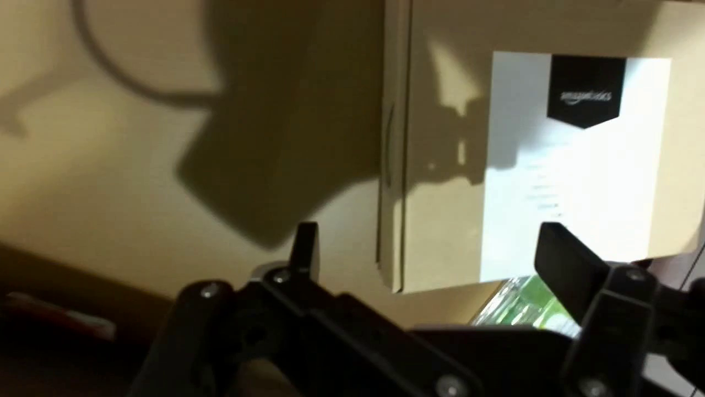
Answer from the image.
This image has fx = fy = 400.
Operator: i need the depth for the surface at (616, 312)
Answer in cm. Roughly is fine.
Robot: Around 9 cm.
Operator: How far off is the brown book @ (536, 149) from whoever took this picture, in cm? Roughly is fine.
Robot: Around 23 cm.
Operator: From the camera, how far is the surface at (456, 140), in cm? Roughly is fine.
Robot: Around 21 cm.
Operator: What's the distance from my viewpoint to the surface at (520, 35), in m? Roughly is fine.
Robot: Around 0.21 m.
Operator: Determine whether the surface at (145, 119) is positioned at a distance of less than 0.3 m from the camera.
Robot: Yes.
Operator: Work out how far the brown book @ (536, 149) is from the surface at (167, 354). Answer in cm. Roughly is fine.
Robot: Around 21 cm.
